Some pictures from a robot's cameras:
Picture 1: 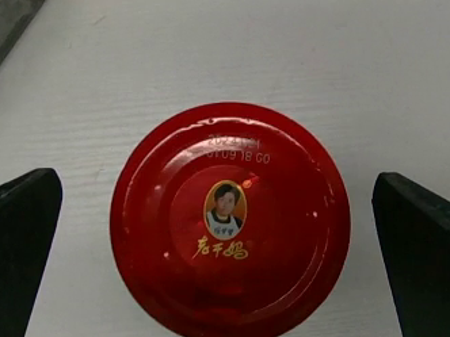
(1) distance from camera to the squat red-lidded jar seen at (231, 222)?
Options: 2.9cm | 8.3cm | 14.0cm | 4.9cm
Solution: 14.0cm
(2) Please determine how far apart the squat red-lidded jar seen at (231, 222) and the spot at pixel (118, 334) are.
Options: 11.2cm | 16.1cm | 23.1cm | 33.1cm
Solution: 16.1cm
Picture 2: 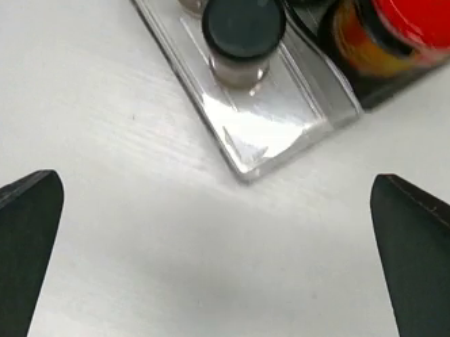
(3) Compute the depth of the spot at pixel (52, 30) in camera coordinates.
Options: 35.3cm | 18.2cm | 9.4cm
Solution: 35.3cm
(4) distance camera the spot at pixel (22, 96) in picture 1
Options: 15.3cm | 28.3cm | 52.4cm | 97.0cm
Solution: 28.3cm
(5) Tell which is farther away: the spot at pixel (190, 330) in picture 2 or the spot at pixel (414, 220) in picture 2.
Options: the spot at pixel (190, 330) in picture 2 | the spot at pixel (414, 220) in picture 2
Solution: the spot at pixel (190, 330) in picture 2
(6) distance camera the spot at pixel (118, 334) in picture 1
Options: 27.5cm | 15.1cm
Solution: 27.5cm
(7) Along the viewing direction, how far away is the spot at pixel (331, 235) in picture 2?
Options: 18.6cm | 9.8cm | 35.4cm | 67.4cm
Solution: 35.4cm
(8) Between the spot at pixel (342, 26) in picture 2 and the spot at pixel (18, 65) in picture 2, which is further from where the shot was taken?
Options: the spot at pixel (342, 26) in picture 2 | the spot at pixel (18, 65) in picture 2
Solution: the spot at pixel (18, 65) in picture 2
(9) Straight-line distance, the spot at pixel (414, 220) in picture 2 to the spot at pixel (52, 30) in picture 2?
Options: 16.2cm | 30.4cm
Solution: 30.4cm
